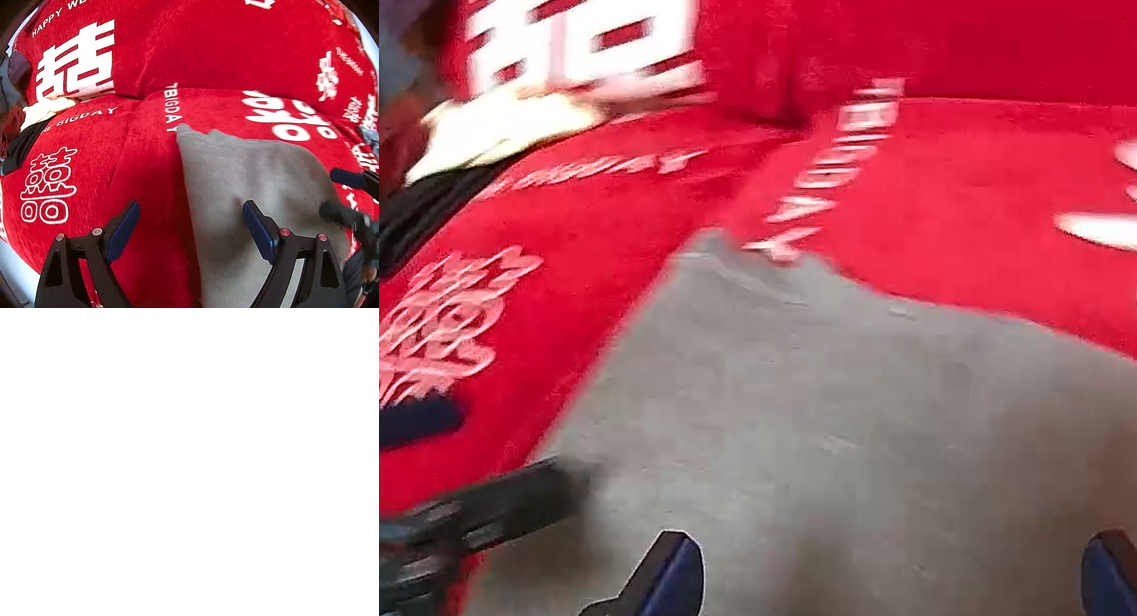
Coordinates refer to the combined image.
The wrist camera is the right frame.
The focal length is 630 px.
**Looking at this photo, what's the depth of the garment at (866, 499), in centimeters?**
17.8cm

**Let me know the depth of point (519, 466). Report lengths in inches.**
13.4in

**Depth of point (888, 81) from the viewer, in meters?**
0.483m

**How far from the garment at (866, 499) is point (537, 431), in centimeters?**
24.3cm

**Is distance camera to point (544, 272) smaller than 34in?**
Yes

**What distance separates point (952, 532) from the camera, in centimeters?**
15.7cm

